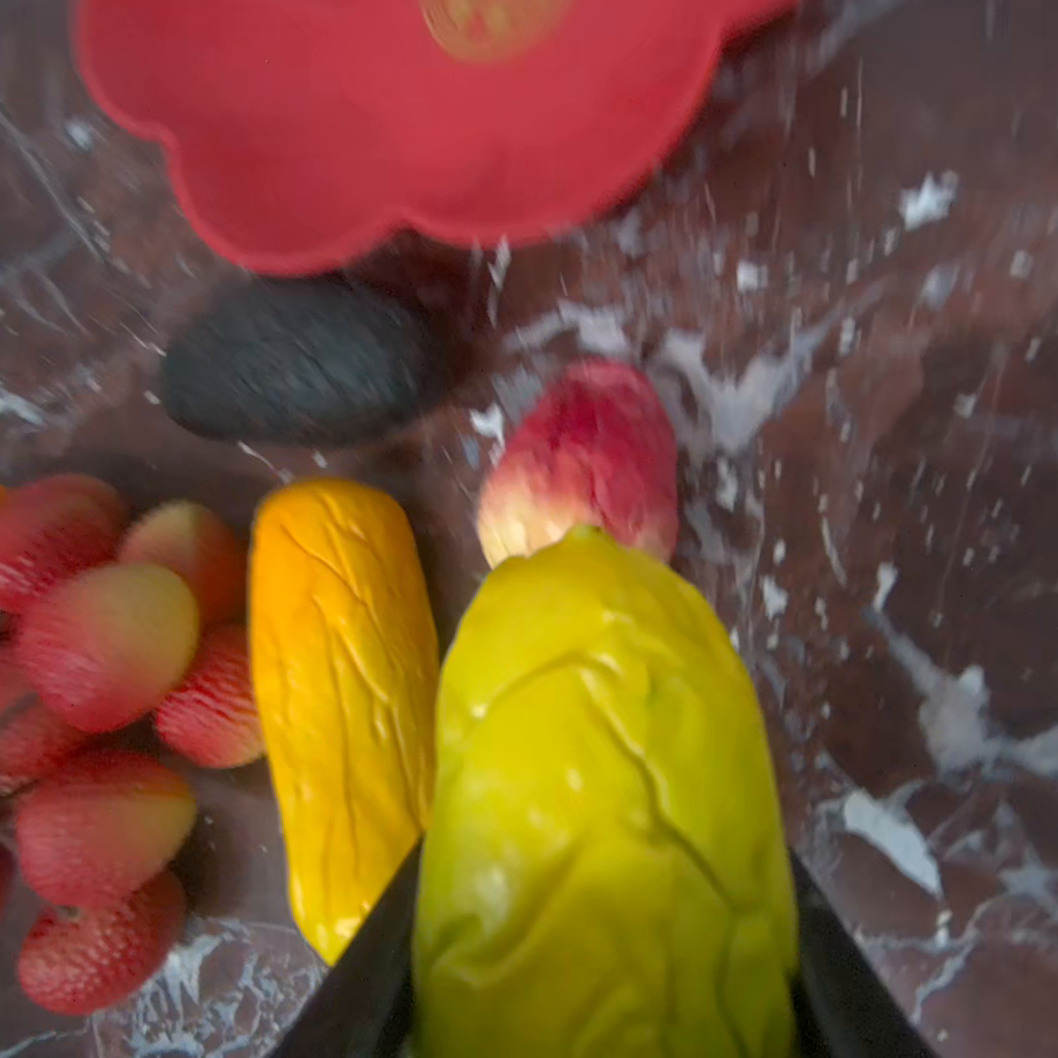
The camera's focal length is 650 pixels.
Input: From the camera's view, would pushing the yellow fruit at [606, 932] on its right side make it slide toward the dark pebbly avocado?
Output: Yes.
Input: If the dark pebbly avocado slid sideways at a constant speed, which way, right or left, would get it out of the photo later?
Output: Right.
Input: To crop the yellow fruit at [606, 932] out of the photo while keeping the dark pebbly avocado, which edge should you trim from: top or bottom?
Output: Bottom.
